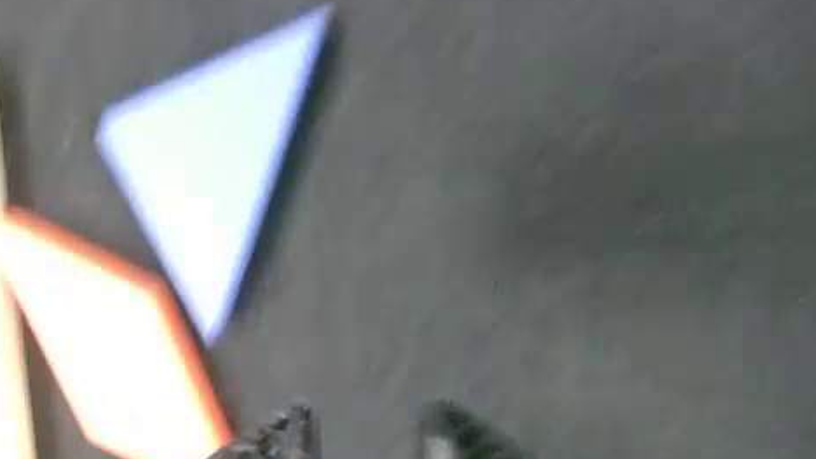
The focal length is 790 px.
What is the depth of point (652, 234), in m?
0.153
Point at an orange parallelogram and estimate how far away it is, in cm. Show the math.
Pixel: (110, 358)
Edges: (47, 366), (174, 300)
Apparent span = sqrt((174 - 47)^2 + (366 - 300)^2) = 143 px
Physical span ≈ 3.1 cm
Depth = focal length * physical span / apparent span = 790 * 3.1 / 143 = 17.1 cm
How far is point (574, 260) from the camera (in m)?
0.155
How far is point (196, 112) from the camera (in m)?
0.144
